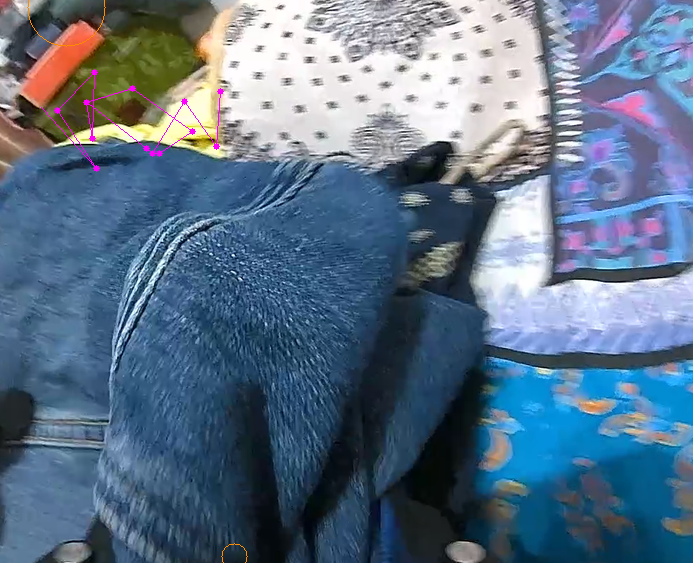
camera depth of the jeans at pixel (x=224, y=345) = 0.076m
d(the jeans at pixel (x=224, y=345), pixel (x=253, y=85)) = 0.252m
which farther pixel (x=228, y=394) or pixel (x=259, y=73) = pixel (x=259, y=73)
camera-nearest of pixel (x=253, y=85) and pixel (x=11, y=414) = pixel (x=11, y=414)
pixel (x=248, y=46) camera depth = 0.275m
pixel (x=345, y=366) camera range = 0.084m
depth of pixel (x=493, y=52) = 0.244m
